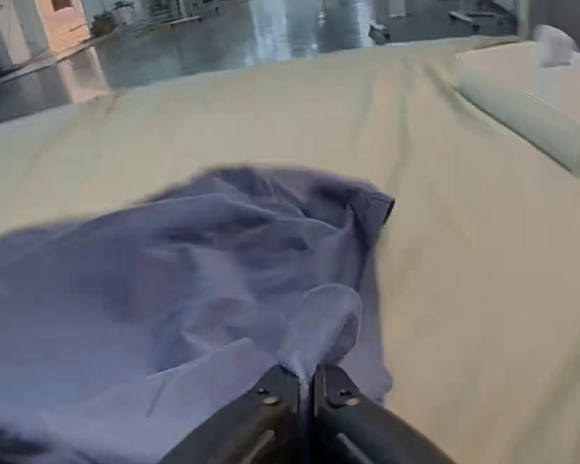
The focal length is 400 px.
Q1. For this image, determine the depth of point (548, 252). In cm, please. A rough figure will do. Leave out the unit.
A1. 30

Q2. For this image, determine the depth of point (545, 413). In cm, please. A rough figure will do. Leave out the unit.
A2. 20

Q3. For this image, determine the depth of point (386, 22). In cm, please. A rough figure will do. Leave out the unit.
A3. 302

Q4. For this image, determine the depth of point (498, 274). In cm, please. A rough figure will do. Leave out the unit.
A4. 30

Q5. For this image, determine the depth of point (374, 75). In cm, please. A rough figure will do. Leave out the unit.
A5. 68

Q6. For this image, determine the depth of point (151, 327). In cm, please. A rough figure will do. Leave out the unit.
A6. 30

